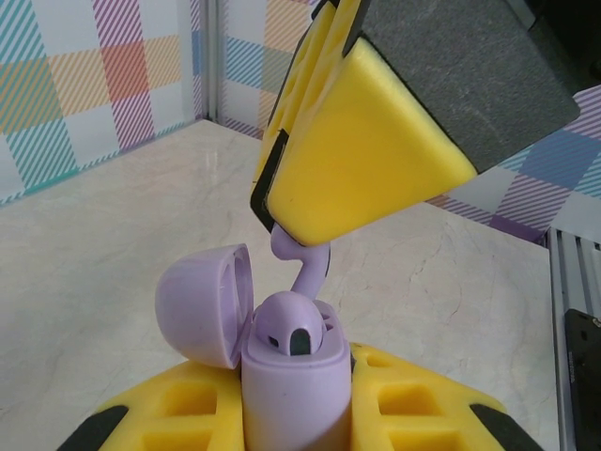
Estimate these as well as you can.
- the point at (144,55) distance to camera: 66 centimetres.
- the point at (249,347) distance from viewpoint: 6 centimetres.
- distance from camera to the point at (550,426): 36 centimetres.
